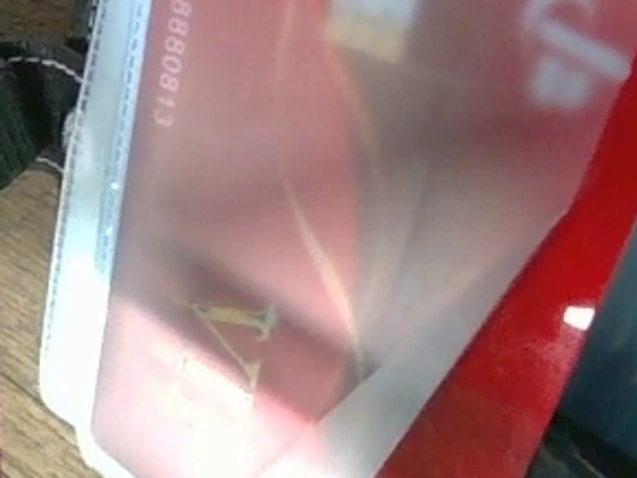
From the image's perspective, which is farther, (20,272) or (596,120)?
(20,272)

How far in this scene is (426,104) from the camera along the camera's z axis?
8.3 cm

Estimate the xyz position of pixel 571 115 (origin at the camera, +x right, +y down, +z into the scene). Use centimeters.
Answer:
(2.1, -1.1, 7.7)

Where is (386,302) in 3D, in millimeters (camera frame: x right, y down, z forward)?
(7, 6, 92)

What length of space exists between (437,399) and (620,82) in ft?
0.121

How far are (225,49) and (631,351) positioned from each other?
0.163 feet

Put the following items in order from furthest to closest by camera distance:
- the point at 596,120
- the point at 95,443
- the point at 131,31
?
the point at 95,443 > the point at 131,31 > the point at 596,120

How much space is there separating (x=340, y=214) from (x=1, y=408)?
103 mm

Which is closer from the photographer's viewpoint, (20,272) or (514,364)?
(514,364)

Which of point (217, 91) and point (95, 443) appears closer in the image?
point (217, 91)

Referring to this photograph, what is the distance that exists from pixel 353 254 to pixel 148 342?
0.117 feet

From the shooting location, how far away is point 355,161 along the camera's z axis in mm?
89

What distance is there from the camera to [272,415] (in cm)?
10.6

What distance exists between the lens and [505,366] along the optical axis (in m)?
0.088

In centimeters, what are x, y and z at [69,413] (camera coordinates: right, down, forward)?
(-4.1, 2.8, 13.9)

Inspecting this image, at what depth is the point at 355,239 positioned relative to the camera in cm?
9.2

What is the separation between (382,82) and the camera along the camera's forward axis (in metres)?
0.085

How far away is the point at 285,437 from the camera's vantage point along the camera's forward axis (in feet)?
0.347

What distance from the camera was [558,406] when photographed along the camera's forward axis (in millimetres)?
94

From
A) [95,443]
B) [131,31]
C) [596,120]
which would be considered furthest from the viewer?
[95,443]

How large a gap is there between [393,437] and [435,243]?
23mm

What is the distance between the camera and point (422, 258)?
0.089 metres

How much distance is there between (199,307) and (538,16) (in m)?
0.053
